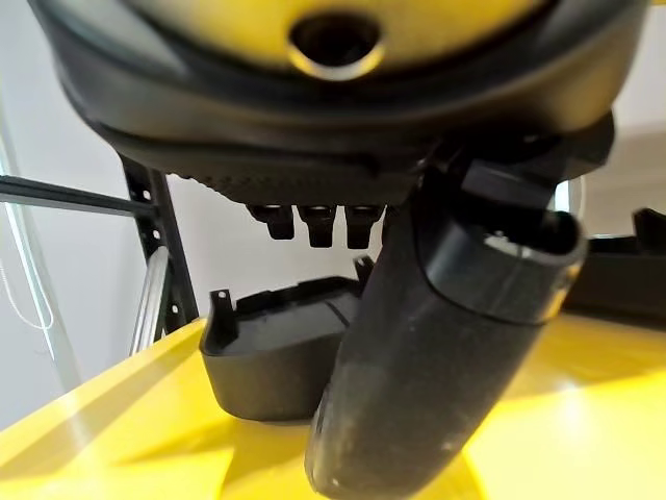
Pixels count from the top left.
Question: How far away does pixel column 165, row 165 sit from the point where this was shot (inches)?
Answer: Its depth is about 2.4 inches.

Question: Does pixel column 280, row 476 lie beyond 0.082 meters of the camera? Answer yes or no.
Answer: yes

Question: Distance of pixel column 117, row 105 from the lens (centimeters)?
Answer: Looks like 4.9 centimeters.

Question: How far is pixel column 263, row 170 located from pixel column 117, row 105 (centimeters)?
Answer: Close to 2.4 centimeters.

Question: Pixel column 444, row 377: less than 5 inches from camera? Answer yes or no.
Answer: yes

